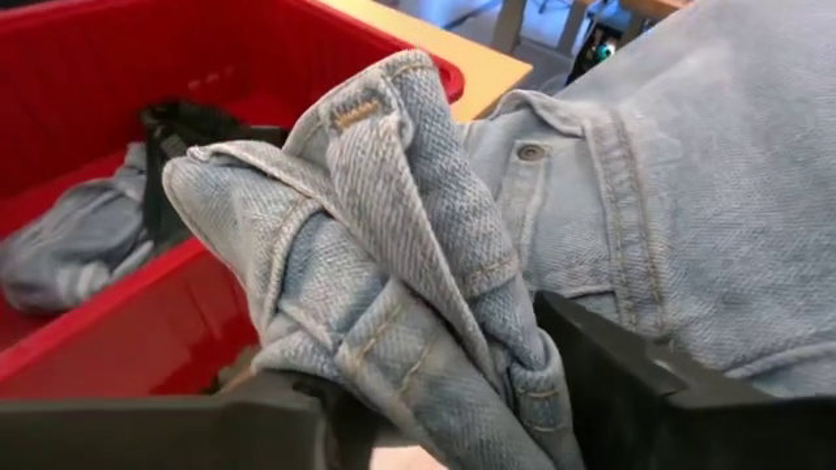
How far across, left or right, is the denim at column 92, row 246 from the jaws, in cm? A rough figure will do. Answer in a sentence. Taken left-right from the claw, the denim at column 92, row 246 is located 32 cm to the left.
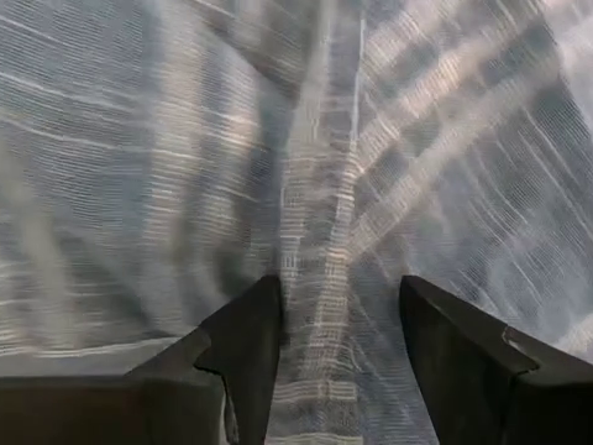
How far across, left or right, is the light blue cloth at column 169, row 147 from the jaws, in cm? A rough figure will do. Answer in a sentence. Taken left-right from the claw, the light blue cloth is located 4 cm to the left.
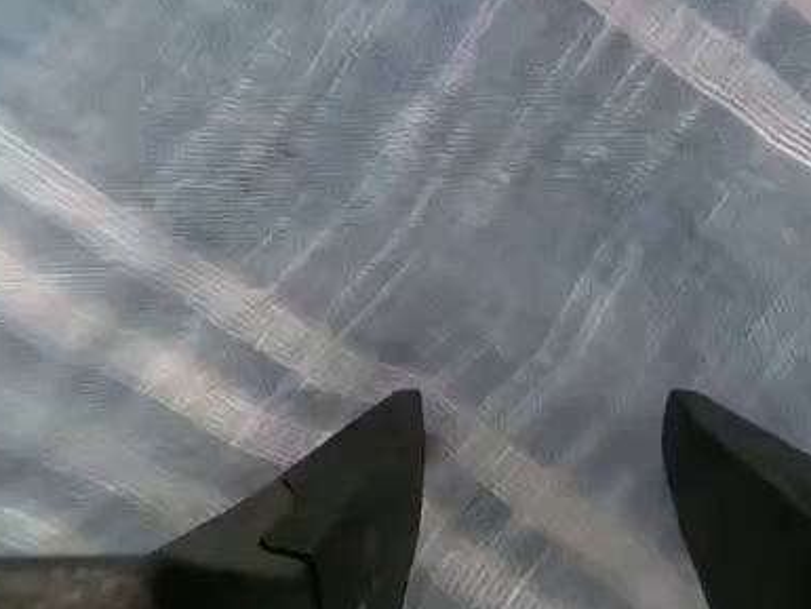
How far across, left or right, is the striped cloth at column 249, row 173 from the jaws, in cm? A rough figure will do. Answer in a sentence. Taken left-right from the claw, the striped cloth is located 5 cm to the left.
